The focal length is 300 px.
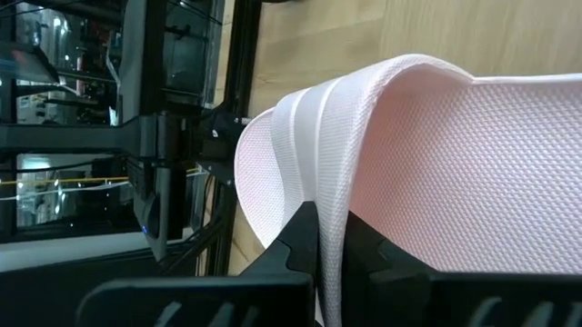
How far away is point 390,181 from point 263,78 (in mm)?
376

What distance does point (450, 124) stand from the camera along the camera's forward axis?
0.435 ft

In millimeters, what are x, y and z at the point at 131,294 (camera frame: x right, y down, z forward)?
(-20, 15, 34)

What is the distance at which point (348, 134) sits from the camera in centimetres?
8.4

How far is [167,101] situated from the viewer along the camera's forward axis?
2.519 ft

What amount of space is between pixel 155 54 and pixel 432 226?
797 mm

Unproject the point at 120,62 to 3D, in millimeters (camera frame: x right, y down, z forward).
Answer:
(-669, -387, 1104)

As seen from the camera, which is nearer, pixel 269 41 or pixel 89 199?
pixel 269 41

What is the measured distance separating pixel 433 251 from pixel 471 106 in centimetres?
6.7

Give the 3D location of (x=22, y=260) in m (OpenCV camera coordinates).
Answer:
(-2.616, 0.911, 2.773)

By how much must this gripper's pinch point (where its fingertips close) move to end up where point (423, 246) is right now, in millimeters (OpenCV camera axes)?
(48, 20, 28)

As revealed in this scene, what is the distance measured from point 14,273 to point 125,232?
0.909 metres

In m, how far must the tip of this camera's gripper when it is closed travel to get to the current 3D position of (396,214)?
0.050

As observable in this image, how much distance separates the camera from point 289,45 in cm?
41.3

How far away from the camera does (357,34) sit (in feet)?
1.001

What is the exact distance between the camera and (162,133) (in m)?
0.441

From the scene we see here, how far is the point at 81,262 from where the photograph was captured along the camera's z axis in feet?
9.414

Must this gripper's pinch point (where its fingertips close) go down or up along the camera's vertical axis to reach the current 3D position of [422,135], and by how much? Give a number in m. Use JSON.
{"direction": "up", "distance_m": 0.032}

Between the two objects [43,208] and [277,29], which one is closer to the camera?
[277,29]

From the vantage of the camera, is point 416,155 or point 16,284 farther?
point 16,284

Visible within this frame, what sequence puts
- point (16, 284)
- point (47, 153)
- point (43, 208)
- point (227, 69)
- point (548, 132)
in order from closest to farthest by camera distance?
point (548, 132) → point (47, 153) → point (227, 69) → point (16, 284) → point (43, 208)

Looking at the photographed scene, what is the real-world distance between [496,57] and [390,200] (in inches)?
3.84

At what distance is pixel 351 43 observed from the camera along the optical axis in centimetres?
31.2

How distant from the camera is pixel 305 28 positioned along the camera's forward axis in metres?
0.383

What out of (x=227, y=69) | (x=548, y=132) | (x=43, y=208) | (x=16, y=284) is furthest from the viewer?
(x=43, y=208)

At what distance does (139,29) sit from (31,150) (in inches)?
18.72

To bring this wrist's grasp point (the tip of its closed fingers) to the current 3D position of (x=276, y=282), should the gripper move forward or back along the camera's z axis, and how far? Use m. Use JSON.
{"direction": "back", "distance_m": 0.074}
